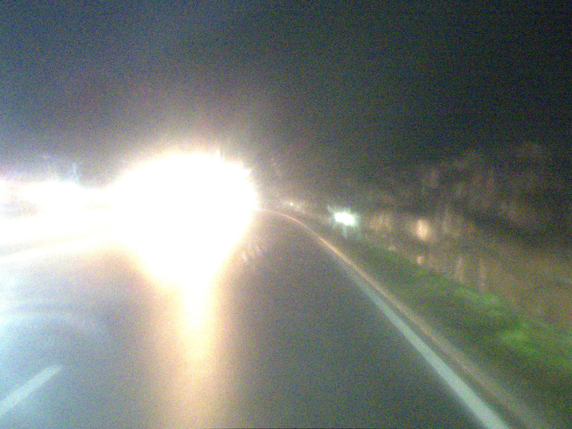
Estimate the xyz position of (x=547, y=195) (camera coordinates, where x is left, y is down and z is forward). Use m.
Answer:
(-2.94, -0.22, 13.72)

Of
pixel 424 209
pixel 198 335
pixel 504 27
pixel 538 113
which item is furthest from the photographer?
pixel 504 27

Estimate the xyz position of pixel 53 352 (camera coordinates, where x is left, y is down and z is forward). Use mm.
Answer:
(2220, 1312, 11720)

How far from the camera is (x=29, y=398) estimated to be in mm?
9092

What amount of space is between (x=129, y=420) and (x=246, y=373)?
2.44 m

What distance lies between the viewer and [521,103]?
131ft

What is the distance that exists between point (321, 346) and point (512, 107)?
2894 centimetres

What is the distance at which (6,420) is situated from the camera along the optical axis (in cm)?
825

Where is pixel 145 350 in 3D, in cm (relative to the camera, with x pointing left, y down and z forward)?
(138, 132, 1198)

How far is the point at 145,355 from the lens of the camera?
459 inches

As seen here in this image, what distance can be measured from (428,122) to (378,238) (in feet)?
72.2

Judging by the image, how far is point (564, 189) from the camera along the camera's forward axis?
1252cm

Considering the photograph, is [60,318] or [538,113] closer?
[60,318]

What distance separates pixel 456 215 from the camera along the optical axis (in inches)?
780

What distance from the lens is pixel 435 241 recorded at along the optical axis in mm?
22089

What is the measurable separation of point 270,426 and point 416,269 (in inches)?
561

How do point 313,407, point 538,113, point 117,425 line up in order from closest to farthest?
point 117,425 → point 313,407 → point 538,113

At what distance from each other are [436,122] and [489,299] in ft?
130

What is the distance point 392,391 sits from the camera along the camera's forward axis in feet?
31.4

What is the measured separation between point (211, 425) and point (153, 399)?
1.14 meters

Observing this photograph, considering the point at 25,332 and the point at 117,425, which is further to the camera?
the point at 25,332

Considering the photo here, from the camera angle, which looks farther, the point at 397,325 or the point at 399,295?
the point at 399,295

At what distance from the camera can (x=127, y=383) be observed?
9.91 meters
